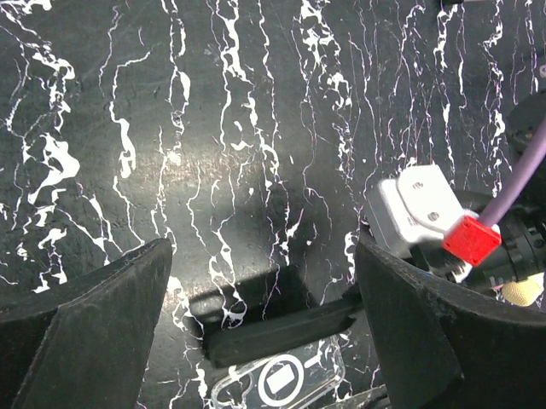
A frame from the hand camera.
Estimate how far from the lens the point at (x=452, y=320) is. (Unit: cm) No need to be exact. 7
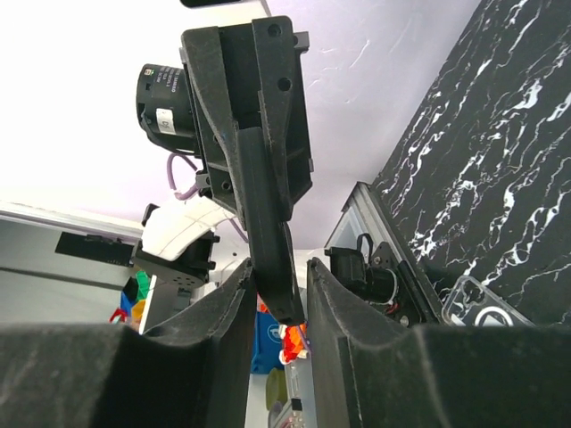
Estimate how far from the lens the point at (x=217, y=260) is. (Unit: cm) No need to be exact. 55
